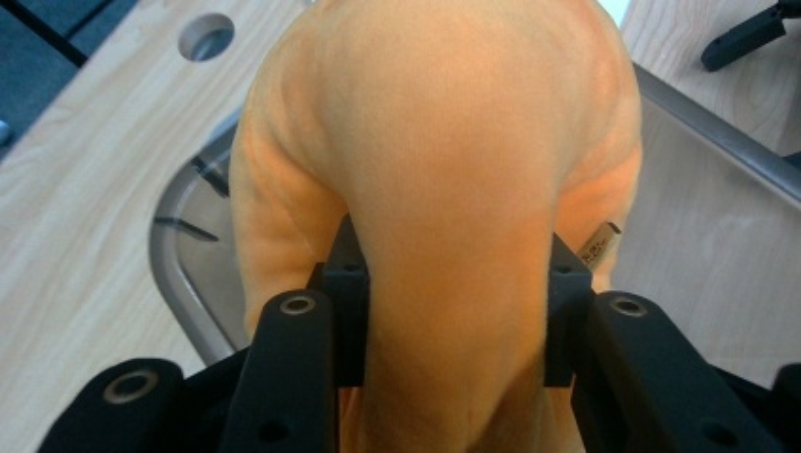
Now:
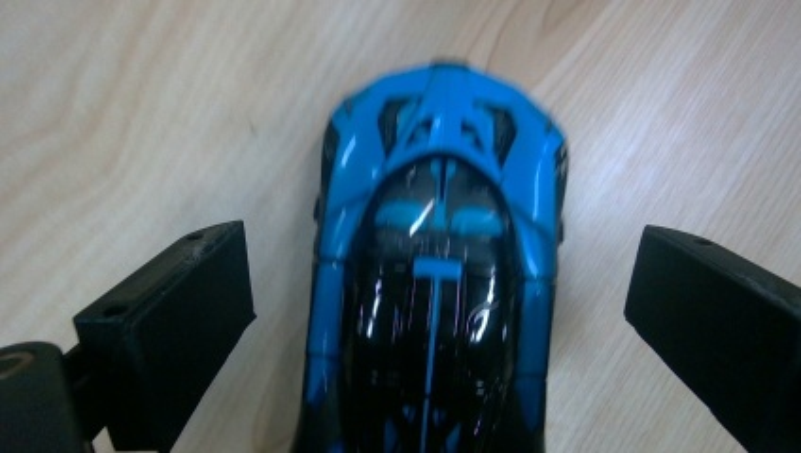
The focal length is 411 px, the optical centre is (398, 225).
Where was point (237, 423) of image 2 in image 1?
out of view
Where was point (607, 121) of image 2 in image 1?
out of view
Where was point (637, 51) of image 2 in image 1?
out of view
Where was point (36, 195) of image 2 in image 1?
out of view
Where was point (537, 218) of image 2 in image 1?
out of view
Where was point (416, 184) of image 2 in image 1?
out of view
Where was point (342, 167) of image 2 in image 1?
out of view
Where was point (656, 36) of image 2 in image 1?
out of view
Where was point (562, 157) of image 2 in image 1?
out of view
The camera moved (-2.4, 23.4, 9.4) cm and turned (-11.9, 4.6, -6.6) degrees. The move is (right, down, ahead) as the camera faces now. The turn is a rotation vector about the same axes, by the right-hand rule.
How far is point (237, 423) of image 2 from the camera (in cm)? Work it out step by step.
Same point in image 1: out of view, so can't triangulate
Depth ≈ 12.6 cm
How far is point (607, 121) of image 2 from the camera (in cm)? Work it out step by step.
Same point in image 1: out of view, so can't triangulate
Depth ≈ 13.3 cm
